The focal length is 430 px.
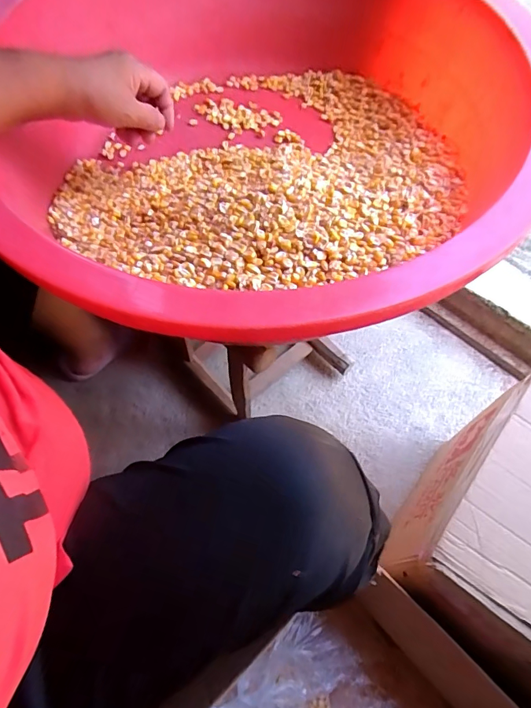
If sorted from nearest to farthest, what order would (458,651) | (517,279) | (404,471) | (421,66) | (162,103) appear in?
1. (458,651)
2. (162,103)
3. (421,66)
4. (404,471)
5. (517,279)

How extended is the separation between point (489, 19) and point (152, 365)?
2.195 ft

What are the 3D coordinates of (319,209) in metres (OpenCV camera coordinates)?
(0.051, -0.134, 0.439)

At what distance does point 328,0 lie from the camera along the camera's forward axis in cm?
61.9

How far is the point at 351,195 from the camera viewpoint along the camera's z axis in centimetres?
46.9

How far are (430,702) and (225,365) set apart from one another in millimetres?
630

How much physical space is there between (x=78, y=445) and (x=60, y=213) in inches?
11.50

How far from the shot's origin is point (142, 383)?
0.832 metres

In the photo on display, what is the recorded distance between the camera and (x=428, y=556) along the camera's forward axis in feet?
1.327

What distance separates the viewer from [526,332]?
0.818 meters

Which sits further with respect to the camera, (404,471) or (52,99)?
(404,471)

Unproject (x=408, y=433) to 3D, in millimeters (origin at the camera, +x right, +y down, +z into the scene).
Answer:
(268, 157, 793)

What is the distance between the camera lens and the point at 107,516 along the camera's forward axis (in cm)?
29.4

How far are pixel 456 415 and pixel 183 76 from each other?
2.319ft

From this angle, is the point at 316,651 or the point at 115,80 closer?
the point at 115,80

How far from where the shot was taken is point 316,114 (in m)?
0.656

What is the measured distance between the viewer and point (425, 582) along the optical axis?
435mm

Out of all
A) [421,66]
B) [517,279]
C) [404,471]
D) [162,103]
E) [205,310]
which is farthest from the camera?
[517,279]

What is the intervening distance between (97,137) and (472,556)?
65.9cm

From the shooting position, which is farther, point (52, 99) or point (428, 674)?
point (428, 674)

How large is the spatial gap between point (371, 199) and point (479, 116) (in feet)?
0.618

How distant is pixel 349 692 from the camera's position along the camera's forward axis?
535 mm

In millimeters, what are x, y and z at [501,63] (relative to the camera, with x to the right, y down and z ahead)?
(242, -290, 490)
